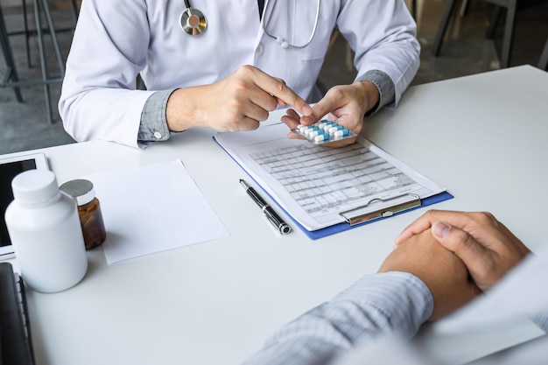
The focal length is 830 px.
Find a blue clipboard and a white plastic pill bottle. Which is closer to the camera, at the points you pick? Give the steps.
Blue clipboard: at (342, 225), depth ≈ 103.5 cm
White plastic pill bottle: at (45, 233), depth ≈ 86.8 cm
Compare the depths: 86.8 < 103.5
Closer: white plastic pill bottle
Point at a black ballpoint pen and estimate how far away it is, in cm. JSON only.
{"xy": [266, 209], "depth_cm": 105.0}
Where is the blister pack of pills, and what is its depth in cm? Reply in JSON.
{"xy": [324, 132], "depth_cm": 116.1}
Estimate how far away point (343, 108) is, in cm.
126.4
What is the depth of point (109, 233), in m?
1.02
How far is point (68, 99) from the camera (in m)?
1.31
